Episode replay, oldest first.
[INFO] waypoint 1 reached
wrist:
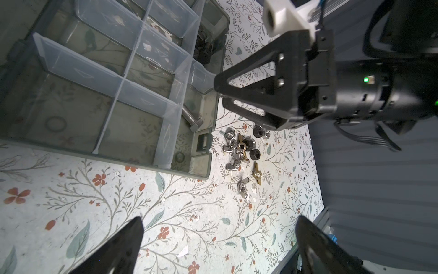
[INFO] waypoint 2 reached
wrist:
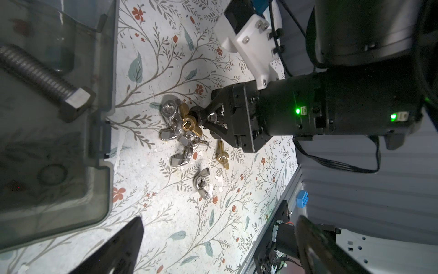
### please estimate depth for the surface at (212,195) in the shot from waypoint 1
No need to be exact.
27 centimetres

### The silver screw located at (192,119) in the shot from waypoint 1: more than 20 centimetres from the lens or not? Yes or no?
yes

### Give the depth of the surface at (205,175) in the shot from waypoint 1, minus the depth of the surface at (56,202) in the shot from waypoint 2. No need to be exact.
10 centimetres

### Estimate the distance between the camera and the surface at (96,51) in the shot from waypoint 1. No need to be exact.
19 centimetres

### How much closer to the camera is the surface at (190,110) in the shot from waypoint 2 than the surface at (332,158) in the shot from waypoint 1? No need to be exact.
40 centimetres

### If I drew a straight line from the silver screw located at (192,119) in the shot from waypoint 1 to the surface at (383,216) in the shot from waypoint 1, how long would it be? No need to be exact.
71 centimetres

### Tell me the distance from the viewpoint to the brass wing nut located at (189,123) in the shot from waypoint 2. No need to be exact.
21 centimetres

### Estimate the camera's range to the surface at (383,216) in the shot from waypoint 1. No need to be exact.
52 centimetres

